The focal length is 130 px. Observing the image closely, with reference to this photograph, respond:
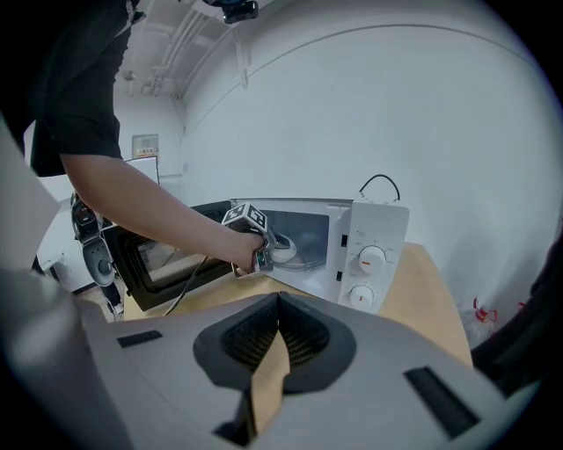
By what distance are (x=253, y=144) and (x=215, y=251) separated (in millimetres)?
991

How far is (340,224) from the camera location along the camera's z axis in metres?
0.21

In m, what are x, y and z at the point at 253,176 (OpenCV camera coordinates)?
(-0.224, -0.398, 1.020)

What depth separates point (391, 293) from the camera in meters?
0.27

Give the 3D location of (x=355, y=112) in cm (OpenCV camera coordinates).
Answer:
(38.2, -58.7, 50.7)

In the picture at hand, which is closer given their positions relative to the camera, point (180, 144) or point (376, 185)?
point (376, 185)

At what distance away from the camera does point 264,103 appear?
2.544ft

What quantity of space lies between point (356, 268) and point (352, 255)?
0.02 m

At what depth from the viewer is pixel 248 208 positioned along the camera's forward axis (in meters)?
0.29

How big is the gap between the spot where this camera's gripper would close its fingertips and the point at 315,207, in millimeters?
168

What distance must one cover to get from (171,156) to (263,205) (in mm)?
2418

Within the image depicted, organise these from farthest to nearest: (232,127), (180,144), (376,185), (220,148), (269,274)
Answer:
(180,144)
(220,148)
(232,127)
(376,185)
(269,274)

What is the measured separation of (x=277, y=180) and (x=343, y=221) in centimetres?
77.4

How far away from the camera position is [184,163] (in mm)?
1775

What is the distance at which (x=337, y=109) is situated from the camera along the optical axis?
21.73 inches

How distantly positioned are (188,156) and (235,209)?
2.15 m

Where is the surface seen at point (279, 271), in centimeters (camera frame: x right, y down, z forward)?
(-0.6, 12.4, 35.0)

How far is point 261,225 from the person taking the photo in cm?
29.0

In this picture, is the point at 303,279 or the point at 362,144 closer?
the point at 303,279

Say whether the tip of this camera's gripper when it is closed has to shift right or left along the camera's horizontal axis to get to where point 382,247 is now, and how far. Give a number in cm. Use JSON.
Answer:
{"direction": "right", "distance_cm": 14.4}

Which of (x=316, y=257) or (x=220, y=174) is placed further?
(x=220, y=174)

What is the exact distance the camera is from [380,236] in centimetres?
15.4

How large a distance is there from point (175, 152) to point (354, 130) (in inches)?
97.83

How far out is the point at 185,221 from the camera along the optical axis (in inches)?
7.25

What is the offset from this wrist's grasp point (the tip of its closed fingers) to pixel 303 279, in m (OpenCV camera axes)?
(0.060, 0.081, 0.204)

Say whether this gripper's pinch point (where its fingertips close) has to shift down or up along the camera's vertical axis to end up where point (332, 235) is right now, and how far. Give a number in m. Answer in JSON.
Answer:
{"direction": "up", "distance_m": 0.036}

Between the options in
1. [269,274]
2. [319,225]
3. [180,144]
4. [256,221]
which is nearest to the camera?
[256,221]
